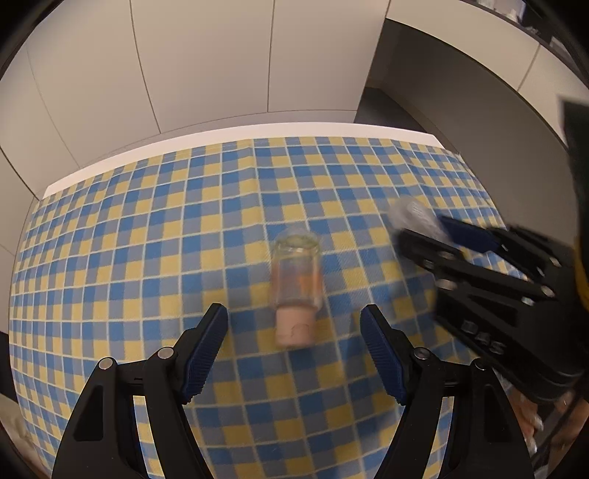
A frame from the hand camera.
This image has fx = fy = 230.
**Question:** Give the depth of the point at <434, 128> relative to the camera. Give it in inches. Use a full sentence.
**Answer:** Along the camera's viewing axis, the point at <434, 128> is 39.7 inches out.

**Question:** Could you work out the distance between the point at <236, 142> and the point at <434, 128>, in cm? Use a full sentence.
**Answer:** The point at <236, 142> and the point at <434, 128> sit about 135.4 centimeters from each other.

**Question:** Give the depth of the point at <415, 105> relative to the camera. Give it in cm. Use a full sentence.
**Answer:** Seen from the camera, the point at <415, 105> lies at a depth of 108.1 centimeters.

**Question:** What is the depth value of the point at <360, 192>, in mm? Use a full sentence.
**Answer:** The camera sees the point at <360, 192> at a depth of 184 millimeters.

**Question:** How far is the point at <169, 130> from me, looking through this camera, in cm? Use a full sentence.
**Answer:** The depth of the point at <169, 130> is 74.2 centimeters.

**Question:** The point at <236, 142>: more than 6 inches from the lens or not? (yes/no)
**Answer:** yes

